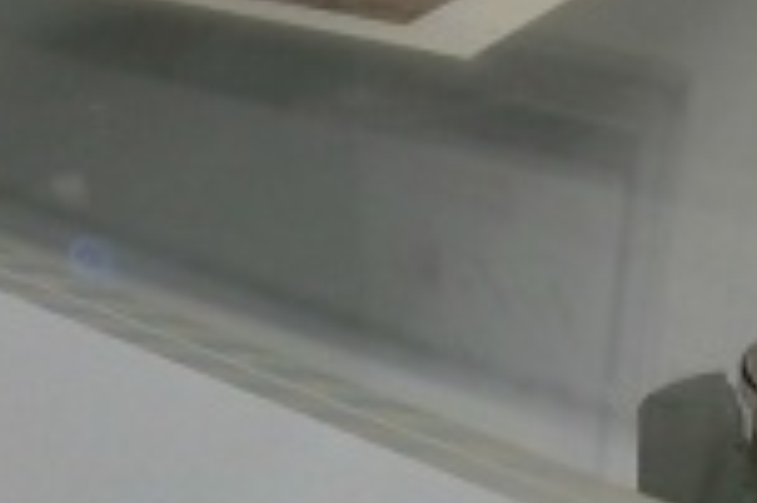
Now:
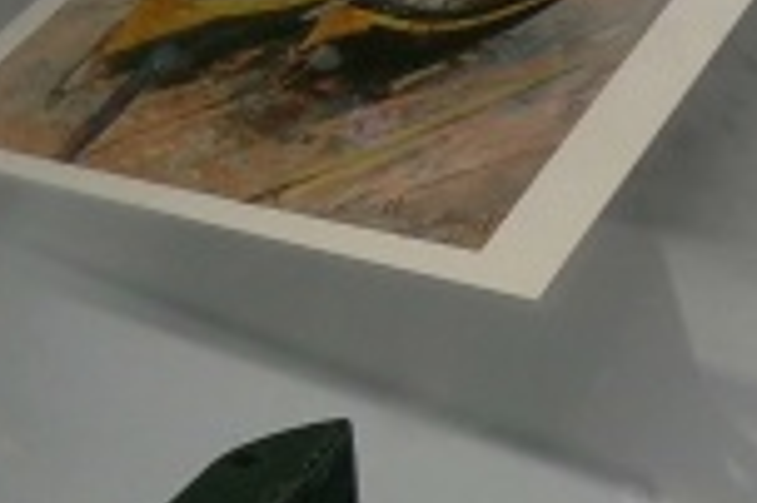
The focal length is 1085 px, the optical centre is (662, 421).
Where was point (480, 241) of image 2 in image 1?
[406, 20]
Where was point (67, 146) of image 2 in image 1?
out of view
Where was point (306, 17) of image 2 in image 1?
out of view
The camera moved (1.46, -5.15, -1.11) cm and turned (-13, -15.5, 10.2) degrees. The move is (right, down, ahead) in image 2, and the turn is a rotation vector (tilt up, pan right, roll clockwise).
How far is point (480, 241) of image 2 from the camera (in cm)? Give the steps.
In image 1: (406, 20)
Lens distortion: small
Without the rotation = (406, 20) rotated by (13, 15.5, -10.2) degrees = (598, -237)
Parallax in y = -237 - 241 = -478 px
Pixels from centre = -237 - 421 = -658 px
Depth = (focal length * move down - pixels from centre * move ahead) / parallax = (1085 * (-5.15) - (-658) * (-1.11)) / (-478) = (-5587.75 - 730.38) / (-478) = -6318.13 / (-478) = 13.2 cm
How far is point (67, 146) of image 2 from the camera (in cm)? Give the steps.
In image 1: out of view, so can't triangulate
Depth by eye ~ 18.8 cm
